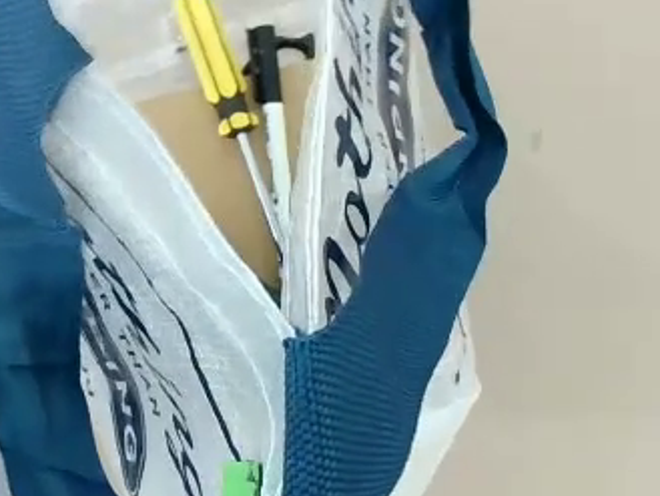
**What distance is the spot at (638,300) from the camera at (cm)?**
45.7

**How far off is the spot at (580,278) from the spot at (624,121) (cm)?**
10.6

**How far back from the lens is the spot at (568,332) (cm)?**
46.4

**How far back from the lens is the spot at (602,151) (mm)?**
445

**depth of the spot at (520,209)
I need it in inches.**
17.9

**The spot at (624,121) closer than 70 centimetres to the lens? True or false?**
True.

